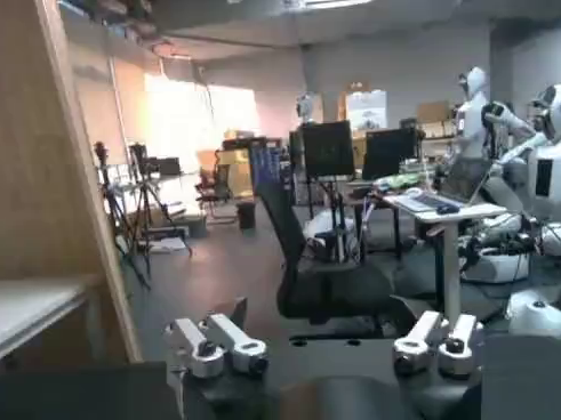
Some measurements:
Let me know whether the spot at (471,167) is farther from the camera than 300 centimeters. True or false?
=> false
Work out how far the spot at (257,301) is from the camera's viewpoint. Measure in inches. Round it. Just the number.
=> 119
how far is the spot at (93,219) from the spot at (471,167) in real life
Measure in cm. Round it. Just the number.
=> 179
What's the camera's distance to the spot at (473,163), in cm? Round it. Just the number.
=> 196
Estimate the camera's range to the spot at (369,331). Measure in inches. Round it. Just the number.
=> 93
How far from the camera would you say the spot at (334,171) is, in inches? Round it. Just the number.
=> 102
